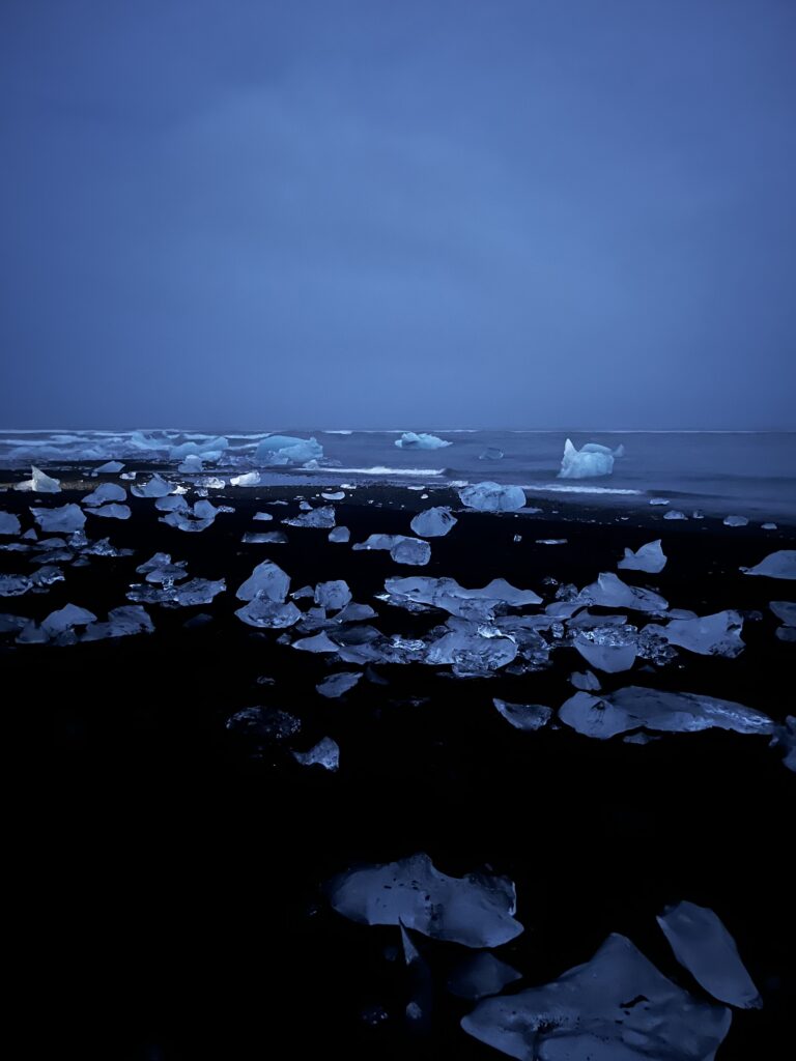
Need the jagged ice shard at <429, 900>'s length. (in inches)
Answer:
22.5 in
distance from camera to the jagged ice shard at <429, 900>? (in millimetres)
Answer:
1748 mm
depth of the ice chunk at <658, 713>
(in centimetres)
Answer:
260.9 cm
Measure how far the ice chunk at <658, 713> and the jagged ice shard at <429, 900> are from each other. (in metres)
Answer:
1.381 m
